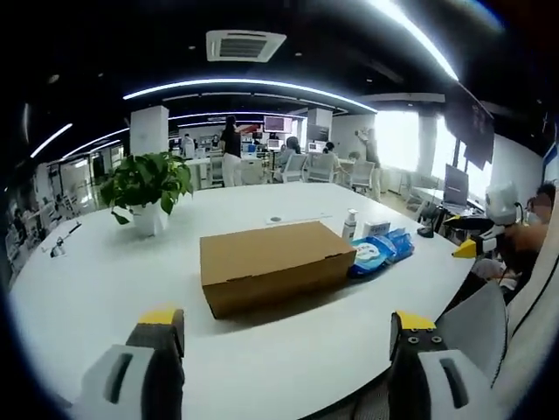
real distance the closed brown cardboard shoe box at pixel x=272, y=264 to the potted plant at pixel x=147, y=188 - 0.5 m.
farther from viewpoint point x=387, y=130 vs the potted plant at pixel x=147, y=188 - Point x=387, y=130.
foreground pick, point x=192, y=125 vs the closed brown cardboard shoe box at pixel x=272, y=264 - The closed brown cardboard shoe box at pixel x=272, y=264.
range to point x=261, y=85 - 3.6 m.
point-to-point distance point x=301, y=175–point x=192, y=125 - 5.1 m.
